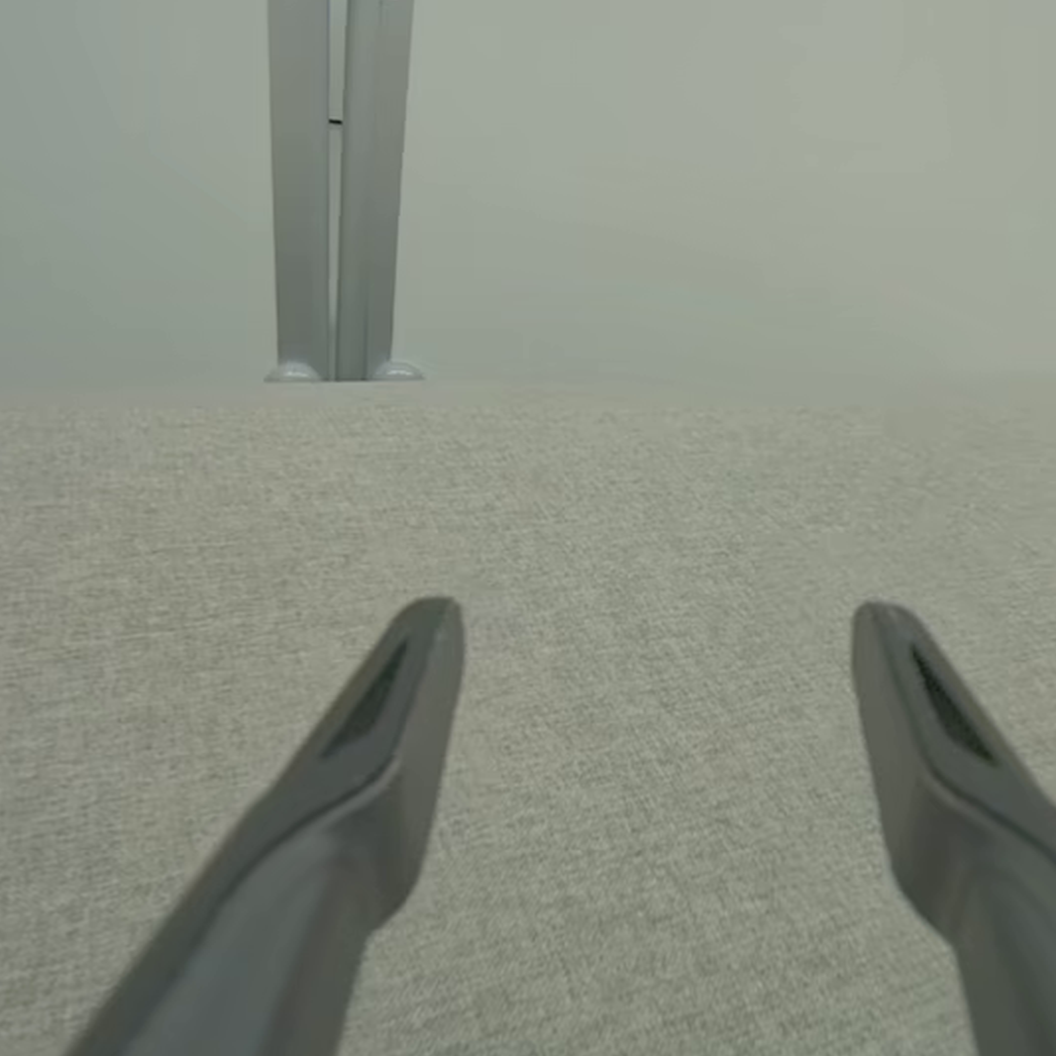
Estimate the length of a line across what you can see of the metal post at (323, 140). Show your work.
True span ≈ 7.6 cm
Edge pixels: (272, 140), (403, 140)
Apparent span = 403 - 272 = 131 px
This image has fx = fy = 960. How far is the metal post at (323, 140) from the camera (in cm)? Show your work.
Distance = focal length * true span / apparent span = 960 * 7.6 / 131 = 55.7 cm
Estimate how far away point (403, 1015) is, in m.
0.160
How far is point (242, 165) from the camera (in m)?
0.562
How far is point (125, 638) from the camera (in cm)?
21.8
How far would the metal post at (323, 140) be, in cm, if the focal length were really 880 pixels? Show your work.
Distance = focal length * true span / apparent span = 880 * 7.6 / 131 = 51.1 cm
